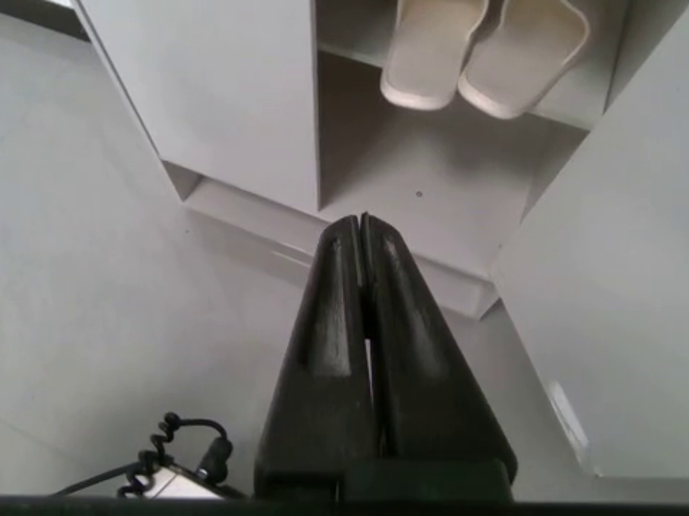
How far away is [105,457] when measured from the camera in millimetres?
733

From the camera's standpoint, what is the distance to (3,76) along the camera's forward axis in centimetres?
104.9

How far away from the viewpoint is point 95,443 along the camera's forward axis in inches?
29.20

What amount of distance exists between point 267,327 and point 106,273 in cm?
32.6

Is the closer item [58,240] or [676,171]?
[676,171]

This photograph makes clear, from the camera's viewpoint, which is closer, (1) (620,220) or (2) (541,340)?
(1) (620,220)

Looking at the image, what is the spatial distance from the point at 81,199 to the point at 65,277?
0.170 metres

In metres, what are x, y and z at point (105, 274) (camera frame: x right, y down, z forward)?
(-0.445, 0.030, 0.850)

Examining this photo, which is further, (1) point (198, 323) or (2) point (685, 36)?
(1) point (198, 323)

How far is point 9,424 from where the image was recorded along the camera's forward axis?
0.757m

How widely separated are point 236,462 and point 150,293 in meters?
0.332

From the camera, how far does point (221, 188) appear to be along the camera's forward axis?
904mm

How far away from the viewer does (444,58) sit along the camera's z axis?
0.510m

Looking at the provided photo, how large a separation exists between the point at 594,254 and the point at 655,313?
73 millimetres

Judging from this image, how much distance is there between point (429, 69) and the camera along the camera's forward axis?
503mm

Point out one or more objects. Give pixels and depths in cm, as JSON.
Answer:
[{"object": "floor", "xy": [40, 273], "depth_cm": 85.7}]

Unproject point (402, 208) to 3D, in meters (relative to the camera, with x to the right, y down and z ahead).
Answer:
(0.087, -0.076, 0.726)

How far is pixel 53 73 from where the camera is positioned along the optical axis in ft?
3.405
